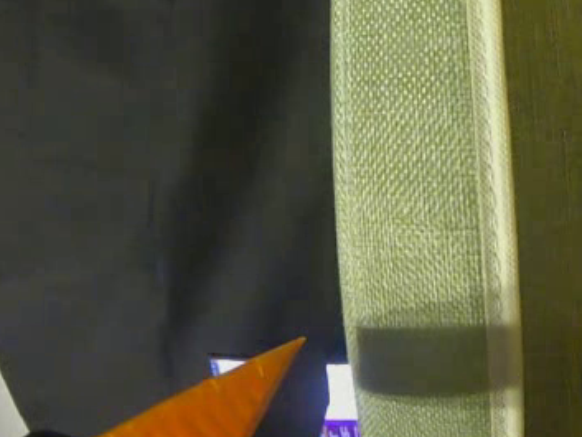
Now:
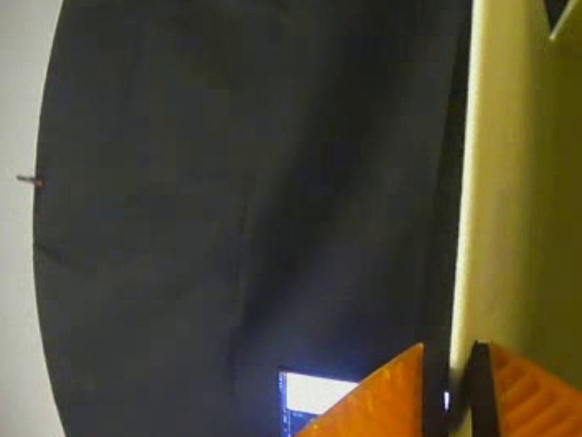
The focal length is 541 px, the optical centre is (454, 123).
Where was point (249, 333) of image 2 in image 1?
[178, 325]
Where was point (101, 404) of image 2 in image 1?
[55, 409]
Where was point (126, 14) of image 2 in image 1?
[21, 18]
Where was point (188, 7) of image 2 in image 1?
[77, 5]
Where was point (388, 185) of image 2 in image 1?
[285, 164]
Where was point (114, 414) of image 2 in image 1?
[73, 421]
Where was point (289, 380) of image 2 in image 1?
[219, 367]
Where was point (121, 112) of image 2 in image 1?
[26, 118]
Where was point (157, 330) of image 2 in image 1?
[93, 332]
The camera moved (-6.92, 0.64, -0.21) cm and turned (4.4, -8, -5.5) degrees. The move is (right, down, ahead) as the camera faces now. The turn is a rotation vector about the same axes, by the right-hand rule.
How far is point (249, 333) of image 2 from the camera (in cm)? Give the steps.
Same point in image 1: (178, 325)
Lens distortion: too large to triangulate
Depth by eye ≈ 108.0 cm
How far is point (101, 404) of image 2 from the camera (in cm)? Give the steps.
Same point in image 1: (55, 409)
Lens distortion: too large to triangulate
Depth by eye ≈ 111.4 cm
